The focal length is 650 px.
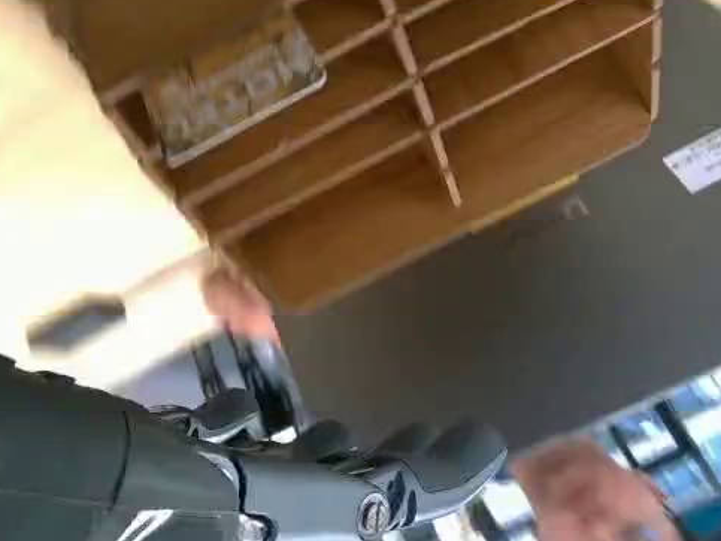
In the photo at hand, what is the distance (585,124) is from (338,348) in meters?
0.196

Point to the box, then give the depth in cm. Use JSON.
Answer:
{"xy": [414, 103], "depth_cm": 26.4}

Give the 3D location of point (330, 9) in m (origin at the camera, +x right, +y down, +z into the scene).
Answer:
(-0.011, -0.094, 0.232)

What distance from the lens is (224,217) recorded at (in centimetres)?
25.7

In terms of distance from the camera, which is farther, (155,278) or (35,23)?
(155,278)

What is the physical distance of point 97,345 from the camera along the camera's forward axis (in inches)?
21.24

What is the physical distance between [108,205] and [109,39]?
0.181 metres

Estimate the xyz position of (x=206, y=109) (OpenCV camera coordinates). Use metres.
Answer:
(-0.048, -0.050, 0.198)

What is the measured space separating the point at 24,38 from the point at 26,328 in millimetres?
260

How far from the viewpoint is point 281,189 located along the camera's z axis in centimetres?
26.2

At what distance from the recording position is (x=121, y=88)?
20.5cm

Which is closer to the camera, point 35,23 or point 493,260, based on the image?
point 35,23

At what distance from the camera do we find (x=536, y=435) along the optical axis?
0.354m

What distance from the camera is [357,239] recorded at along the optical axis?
0.313 m

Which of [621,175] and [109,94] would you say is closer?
[109,94]

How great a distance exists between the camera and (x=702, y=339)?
35.4cm

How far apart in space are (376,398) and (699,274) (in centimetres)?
19.7

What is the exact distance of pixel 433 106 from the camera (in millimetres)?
269
